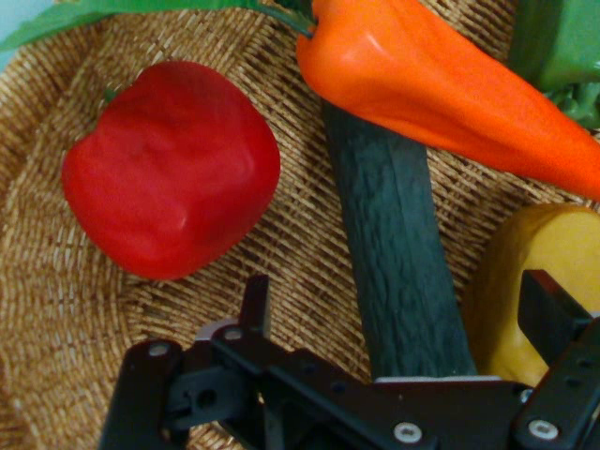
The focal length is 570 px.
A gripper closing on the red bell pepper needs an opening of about 8 cm.
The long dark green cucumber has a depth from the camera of 20 cm.
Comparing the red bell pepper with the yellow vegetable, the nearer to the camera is the red bell pepper.
